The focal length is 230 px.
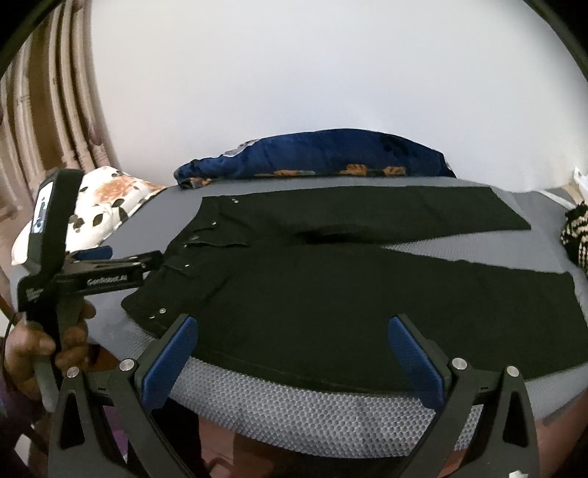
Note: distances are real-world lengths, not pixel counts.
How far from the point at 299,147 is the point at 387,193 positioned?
251mm

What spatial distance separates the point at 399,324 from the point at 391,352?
0.127 meters

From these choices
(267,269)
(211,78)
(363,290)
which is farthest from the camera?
(211,78)

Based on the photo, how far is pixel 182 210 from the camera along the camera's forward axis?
550 millimetres

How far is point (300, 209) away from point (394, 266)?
213 mm

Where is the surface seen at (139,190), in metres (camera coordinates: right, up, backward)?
(-0.544, 0.208, -0.659)

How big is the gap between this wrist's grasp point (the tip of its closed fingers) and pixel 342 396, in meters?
0.115

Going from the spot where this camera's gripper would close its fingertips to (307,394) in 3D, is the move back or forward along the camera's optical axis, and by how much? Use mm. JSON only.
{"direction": "forward", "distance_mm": 49}

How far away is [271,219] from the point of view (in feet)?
1.289

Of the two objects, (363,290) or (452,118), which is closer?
(363,290)

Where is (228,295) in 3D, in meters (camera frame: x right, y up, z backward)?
(-0.082, -0.062, -0.285)

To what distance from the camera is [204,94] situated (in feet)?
1.892

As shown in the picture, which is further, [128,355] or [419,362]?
[128,355]

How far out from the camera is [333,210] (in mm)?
407

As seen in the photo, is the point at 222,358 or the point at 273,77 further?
the point at 273,77

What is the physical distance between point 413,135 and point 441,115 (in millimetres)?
113

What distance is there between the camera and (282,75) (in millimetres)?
499

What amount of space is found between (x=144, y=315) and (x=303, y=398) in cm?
24.2

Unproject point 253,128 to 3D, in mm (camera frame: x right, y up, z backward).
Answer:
(-116, 370, -622)

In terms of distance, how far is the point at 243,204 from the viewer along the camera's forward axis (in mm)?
476

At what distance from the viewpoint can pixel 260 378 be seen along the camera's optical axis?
0.646 feet

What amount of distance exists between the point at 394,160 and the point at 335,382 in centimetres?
50.7

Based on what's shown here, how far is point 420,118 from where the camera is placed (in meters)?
0.466

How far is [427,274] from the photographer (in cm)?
26.2

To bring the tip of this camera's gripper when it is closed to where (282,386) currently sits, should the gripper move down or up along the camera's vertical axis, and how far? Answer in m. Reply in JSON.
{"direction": "down", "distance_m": 0.097}

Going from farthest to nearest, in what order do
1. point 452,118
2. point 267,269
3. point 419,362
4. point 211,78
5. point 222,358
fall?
point 211,78
point 452,118
point 267,269
point 222,358
point 419,362

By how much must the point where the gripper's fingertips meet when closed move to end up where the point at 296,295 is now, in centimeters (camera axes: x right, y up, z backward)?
(0.5, -2.1, -14.4)
